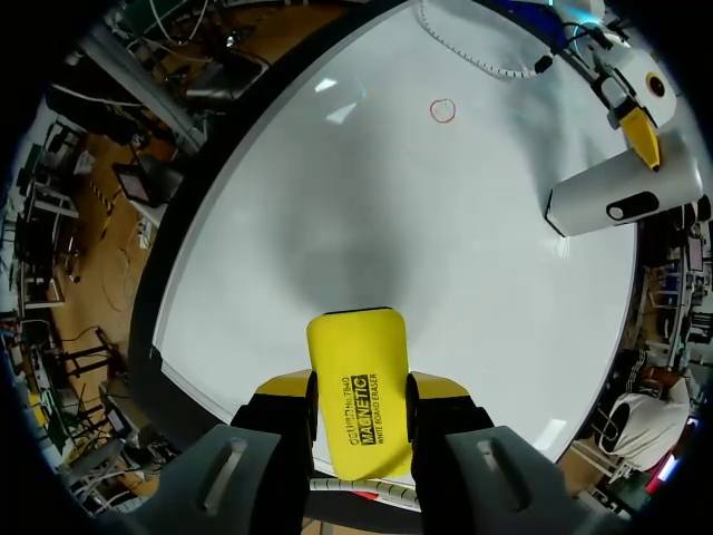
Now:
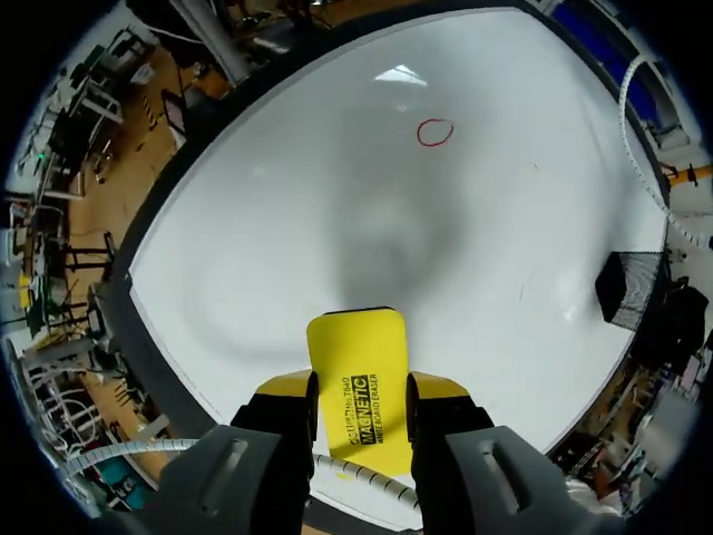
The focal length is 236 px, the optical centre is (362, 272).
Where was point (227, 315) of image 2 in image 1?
hidden
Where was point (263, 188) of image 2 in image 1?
[310, 193]
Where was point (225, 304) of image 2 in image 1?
[304, 330]
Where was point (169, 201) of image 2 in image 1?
[186, 243]
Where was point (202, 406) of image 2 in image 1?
hidden
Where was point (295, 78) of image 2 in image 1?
[294, 88]
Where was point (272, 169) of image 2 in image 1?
[312, 173]
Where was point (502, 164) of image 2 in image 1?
[499, 124]
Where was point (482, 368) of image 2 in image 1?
[551, 292]
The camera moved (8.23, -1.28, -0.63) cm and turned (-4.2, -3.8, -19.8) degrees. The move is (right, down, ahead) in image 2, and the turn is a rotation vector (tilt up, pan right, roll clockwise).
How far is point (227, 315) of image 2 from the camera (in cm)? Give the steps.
Match in image 1: hidden, so can't triangulate
Depth by eye ≈ 19.1 cm
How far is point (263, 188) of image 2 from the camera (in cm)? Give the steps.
Match in image 1: (310, 193)
Lens distortion: too large to triangulate
Depth by eye ≈ 18.3 cm
